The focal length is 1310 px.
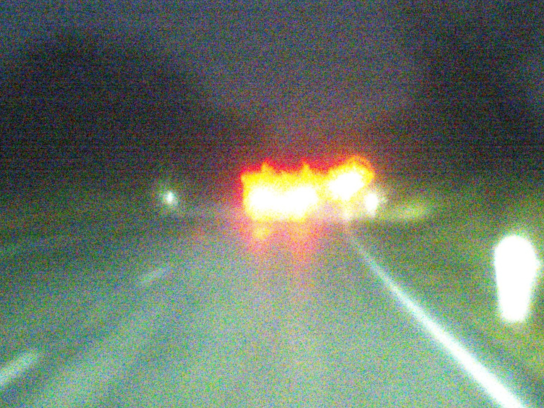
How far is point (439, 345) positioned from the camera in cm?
1238

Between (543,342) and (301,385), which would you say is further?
(543,342)

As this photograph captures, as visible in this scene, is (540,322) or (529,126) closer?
(540,322)

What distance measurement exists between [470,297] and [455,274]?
11.0 feet

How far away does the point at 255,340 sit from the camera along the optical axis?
1243 centimetres

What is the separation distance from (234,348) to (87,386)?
2.54 metres

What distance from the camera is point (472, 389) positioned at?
9.43 metres

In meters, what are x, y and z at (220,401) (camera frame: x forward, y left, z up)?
(8.97, 0.35, -1.34)

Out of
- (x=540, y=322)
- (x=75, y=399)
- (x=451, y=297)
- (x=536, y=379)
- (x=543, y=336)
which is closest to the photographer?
(x=75, y=399)

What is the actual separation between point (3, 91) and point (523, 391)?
151ft

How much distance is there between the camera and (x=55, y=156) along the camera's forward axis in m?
55.4

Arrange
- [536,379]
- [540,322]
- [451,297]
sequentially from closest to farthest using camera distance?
1. [536,379]
2. [540,322]
3. [451,297]

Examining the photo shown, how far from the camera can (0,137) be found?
50007 mm

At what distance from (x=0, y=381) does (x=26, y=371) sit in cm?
55

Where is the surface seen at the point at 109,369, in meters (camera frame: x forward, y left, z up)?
(10.44, 1.30, -1.31)

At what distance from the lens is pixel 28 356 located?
10.9m

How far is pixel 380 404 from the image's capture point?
8948 mm

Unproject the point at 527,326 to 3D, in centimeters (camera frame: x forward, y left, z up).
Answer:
(1388, -272, -130)

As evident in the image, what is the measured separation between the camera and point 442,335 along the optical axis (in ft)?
43.6

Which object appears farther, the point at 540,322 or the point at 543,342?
the point at 540,322

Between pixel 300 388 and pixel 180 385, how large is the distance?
89cm

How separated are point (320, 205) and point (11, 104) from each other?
1596cm

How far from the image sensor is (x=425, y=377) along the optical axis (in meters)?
10.4
